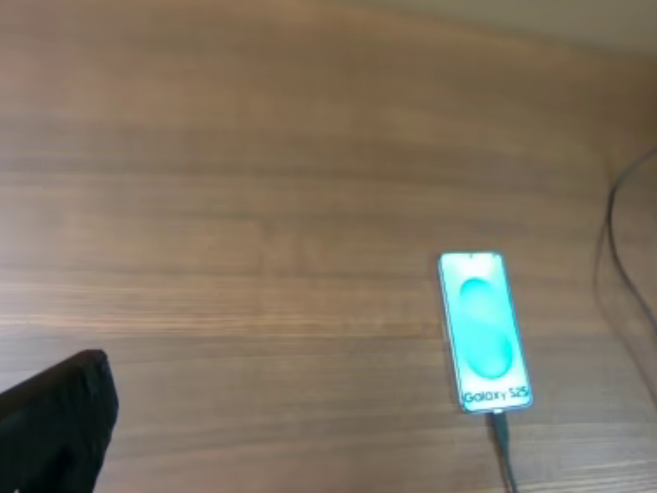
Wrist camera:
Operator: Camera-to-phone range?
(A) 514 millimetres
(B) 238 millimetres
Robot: A
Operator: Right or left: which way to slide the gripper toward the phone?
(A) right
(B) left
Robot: A
